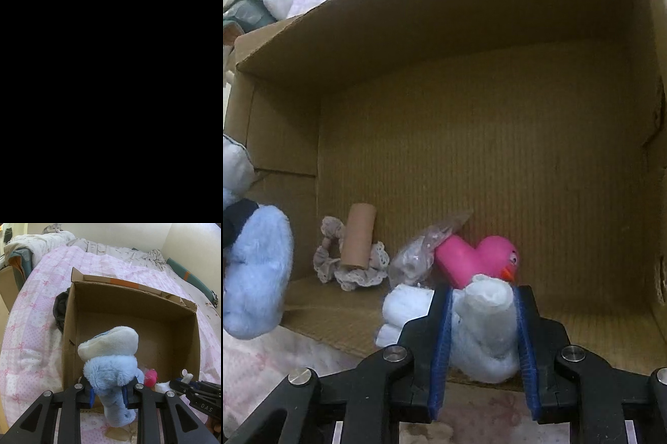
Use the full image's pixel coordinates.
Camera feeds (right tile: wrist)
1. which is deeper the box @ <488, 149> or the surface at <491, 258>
I'd go with the box @ <488, 149>.
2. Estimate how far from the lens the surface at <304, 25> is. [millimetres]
Maybe 153mm.
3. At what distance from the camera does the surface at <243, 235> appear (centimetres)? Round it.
Its depth is about 15cm.
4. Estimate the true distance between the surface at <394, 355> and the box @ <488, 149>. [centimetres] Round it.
roughly 15cm
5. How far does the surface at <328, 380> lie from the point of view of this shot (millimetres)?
73mm or so.
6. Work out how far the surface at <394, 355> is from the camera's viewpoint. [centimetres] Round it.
Its depth is about 8cm.
